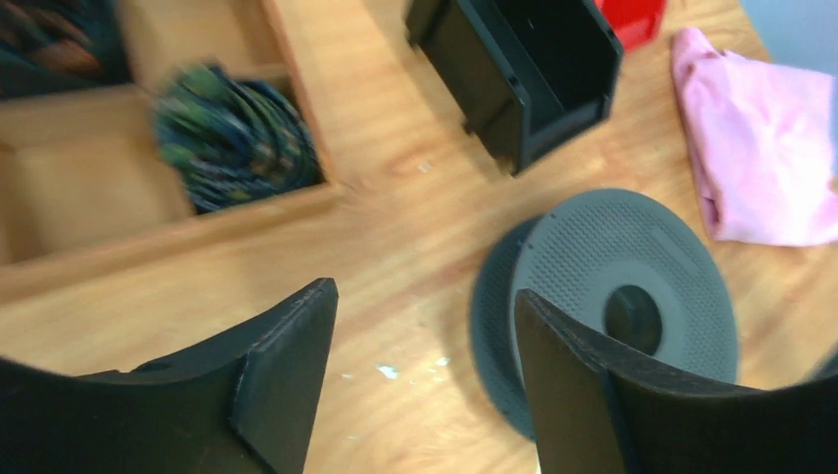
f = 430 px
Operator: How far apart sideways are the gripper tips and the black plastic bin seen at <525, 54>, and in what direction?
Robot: 8.8cm right.
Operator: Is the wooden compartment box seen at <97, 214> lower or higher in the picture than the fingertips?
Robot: Higher.
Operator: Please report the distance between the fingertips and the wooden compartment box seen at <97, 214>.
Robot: 23.2cm.
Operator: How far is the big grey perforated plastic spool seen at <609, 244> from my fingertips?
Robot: 20.4cm.
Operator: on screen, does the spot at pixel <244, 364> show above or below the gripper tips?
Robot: Below.
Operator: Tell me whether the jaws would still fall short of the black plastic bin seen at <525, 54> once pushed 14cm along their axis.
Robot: Yes.
